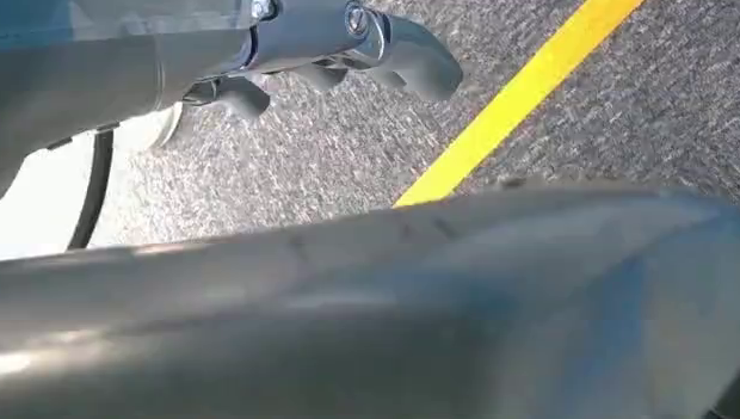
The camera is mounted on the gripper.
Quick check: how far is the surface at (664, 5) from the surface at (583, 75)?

0.09 metres

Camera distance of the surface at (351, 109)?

0.73 metres

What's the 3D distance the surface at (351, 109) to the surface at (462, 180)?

0.20 metres

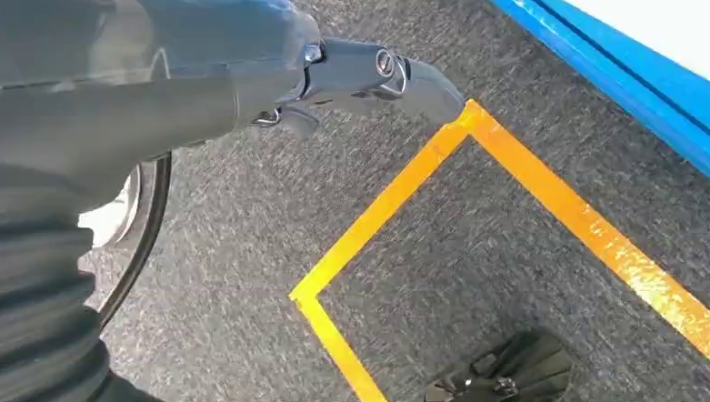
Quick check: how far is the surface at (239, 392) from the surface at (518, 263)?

0.60 metres

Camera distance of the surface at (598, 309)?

0.52 metres

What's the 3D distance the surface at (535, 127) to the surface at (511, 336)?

0.32 metres

